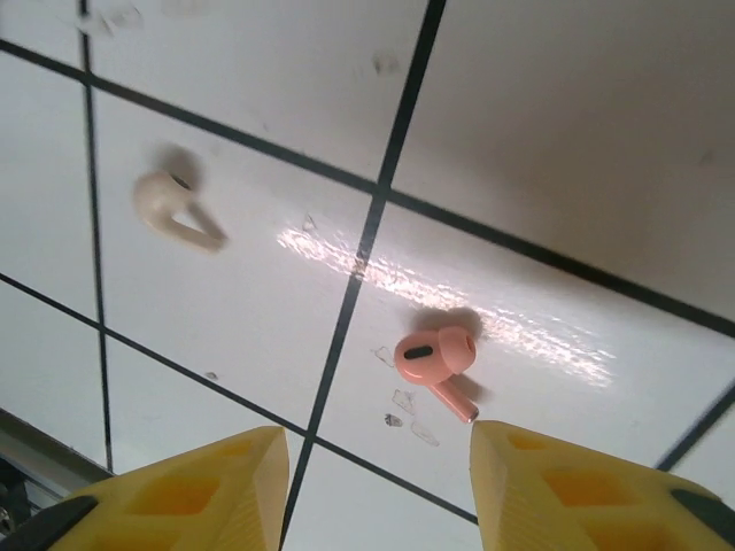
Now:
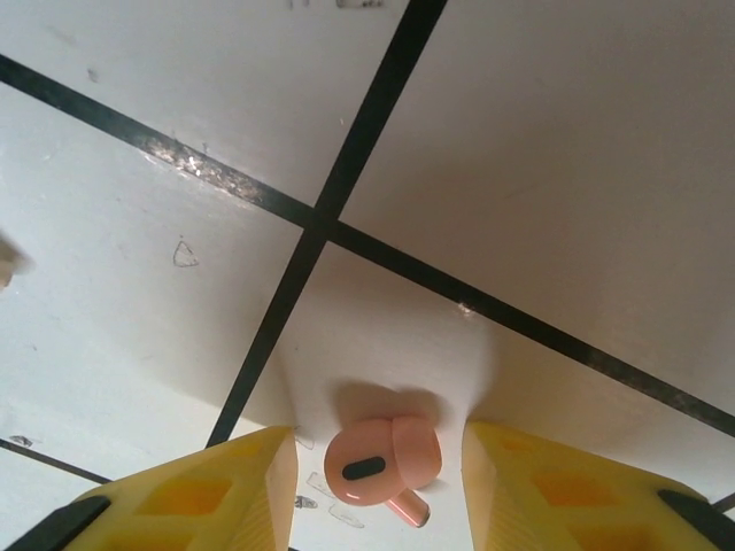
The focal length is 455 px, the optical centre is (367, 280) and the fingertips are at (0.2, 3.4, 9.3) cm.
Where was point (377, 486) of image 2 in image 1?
[428, 368]
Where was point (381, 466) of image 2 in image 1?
[430, 351]
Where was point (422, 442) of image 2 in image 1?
[458, 338]
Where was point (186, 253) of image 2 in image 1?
[309, 221]
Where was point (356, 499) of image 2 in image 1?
[417, 378]
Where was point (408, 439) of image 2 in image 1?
[449, 336]
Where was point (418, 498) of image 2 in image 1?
[467, 401]
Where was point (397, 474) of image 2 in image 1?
[441, 357]
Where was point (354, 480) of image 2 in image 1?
[411, 359]
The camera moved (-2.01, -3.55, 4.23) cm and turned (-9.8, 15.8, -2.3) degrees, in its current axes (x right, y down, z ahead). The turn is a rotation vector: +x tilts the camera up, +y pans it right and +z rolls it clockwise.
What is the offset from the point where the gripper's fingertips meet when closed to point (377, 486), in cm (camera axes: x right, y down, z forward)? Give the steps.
Same point in image 1: (428, 368)
Lens distortion: small
Without the rotation = (428, 368) rotated by (9.8, -15.8, 2.3) degrees = (300, 289)
Parallax in y = 289 - 486 = -197 px
Pixels from centre = 289 - 280 = 9 px
Depth = (focal length * move down - pixels from centre * move ahead) / parallax = (455 * (-3.55) - 9 * 4.23) / (-197) = (-1615.25 - 38.07) / (-197) = -1653.32 / (-197) = 8.4 cm
Right of the camera = (x - centre x) * depth / focal length = (377 - 367) * 8.4 / 455 = 0.2 cm
Down from the camera = (y - centre y) * depth / focal length = (486 - 280) * 8.4 / 455 = 3.8 cm
Offset = (right, down, depth) - fingertips = (0.2, 3.8, 8.4) - (0.2, 3.4, 9.3) = (0.0, 0.4, -0.9) cm
Is that point where the fingertips would close? yes
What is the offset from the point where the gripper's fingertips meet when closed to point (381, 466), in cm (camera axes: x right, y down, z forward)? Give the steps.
Same point in image 1: (430, 351)
Lens distortion: small
Without the rotation = (430, 351) rotated by (9.8, -15.8, 2.3) degrees = (302, 272)
Parallax in y = 272 - 466 = -194 px
Pixels from centre = 272 - 280 = -8 px
Depth = (focal length * move down - pixels from centre * move ahead) / parallax = (455 * (-3.55) - (-8) * 4.23) / (-194) = (-1615.25 - (-33.84)) / (-194) = -1581.41 / (-194) = 8.2 cm
Right of the camera = (x - centre x) * depth / focal length = (381 - 367) * 8.2 / 455 = 0.3 cm
Down from the camera = (y - centre y) * depth / focal length = (466 - 280) * 8.2 / 455 = 3.4 cm
Offset = (right, down, depth) - fingertips = (0.3, 3.4, 8.2) - (0.2, 3.4, 9.3) = (0.1, 0.0, -1.1) cm
Is that point where the fingertips would close? yes
